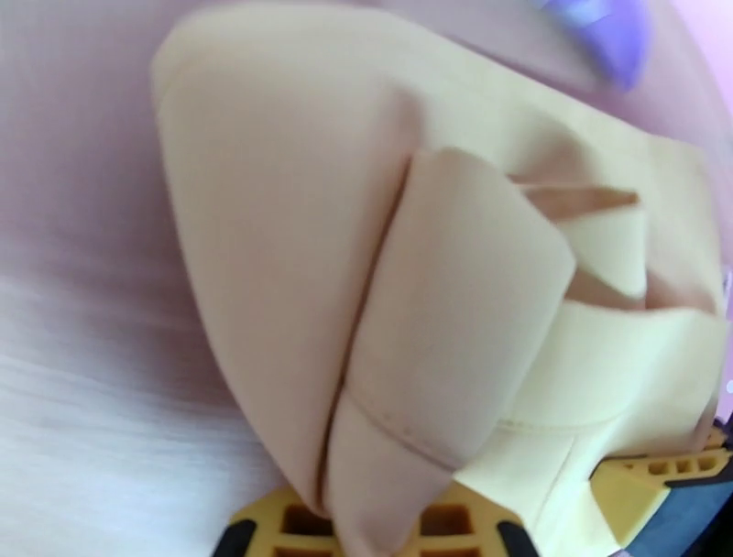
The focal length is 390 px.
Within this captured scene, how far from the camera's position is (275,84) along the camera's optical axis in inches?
3.56

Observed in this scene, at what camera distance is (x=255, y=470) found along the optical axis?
11.4 centimetres

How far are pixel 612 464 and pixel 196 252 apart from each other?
169mm

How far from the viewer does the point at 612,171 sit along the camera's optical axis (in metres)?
0.15

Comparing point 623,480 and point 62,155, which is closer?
point 62,155

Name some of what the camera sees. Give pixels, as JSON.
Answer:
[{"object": "tan cloth", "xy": [366, 276]}]

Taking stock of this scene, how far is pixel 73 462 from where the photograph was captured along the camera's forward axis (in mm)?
86

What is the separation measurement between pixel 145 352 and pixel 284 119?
0.07 m

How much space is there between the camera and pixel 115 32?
72mm

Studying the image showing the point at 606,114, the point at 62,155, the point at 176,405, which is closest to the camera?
the point at 62,155

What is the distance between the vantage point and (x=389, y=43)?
0.11m

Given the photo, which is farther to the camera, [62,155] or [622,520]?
[622,520]

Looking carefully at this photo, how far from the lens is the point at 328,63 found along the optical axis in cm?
9.8

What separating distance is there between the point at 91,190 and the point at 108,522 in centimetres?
11.6

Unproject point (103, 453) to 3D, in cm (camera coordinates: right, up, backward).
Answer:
(-8.7, -5.4, -9.1)

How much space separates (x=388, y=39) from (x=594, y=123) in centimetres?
11.5

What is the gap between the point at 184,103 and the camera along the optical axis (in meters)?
0.09

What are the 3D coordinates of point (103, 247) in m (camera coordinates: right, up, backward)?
(-0.074, 0.011, -0.085)
